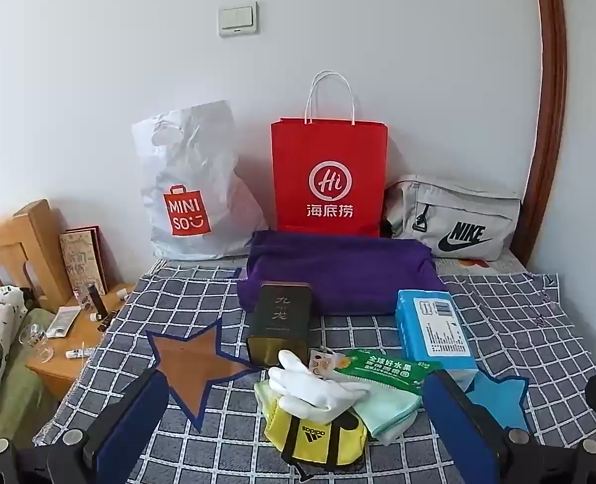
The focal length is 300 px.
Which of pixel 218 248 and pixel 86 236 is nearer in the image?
pixel 218 248

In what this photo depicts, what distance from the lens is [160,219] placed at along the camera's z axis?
0.579 meters

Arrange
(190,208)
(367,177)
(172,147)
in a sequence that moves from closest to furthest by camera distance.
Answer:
(172,147)
(190,208)
(367,177)

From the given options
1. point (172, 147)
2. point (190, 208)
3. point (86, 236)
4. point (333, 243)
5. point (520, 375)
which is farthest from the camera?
point (86, 236)

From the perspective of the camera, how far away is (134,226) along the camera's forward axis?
0.789 meters

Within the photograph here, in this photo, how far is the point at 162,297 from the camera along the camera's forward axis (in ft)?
1.704

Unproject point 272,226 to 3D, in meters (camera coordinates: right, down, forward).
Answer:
(-0.057, -0.037, 0.696)

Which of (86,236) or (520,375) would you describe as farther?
(86,236)

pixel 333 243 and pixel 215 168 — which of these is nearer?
pixel 215 168

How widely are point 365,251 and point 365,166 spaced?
7.11 inches

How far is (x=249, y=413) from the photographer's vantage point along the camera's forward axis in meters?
0.322

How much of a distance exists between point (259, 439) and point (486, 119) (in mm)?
839

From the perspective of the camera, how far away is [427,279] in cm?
53.8

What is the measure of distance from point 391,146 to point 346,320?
1.458 ft

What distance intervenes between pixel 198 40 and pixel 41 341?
2.850 feet

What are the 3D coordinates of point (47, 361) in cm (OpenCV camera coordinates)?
(-67.6, 28.8, 55.9)

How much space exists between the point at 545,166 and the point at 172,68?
0.997 metres

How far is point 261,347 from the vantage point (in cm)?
37.4

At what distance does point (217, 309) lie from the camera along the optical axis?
0.497m

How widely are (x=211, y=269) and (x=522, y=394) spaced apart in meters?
0.603

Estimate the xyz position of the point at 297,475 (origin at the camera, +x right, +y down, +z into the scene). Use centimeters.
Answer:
(-0.1, 24.5, 25.2)

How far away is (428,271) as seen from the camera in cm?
55.3

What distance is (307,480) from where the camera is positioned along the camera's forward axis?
0.248m
